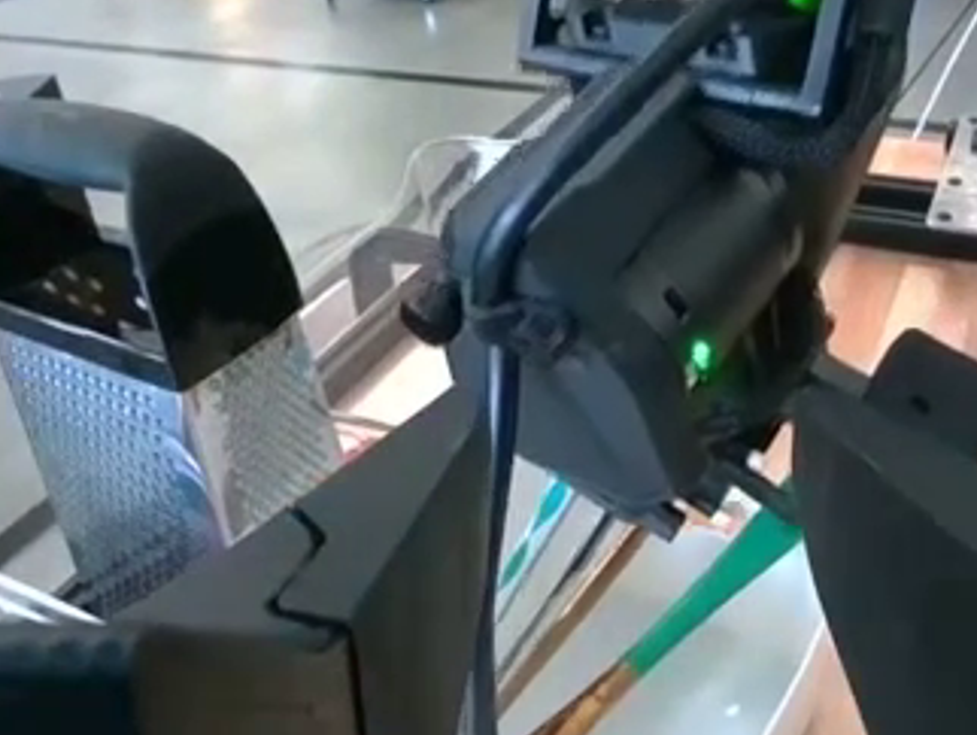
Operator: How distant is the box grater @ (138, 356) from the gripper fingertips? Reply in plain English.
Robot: The gap is 22.8 cm.
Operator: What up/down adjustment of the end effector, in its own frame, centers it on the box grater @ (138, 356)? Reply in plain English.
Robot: Move the gripper 7.3 cm down.
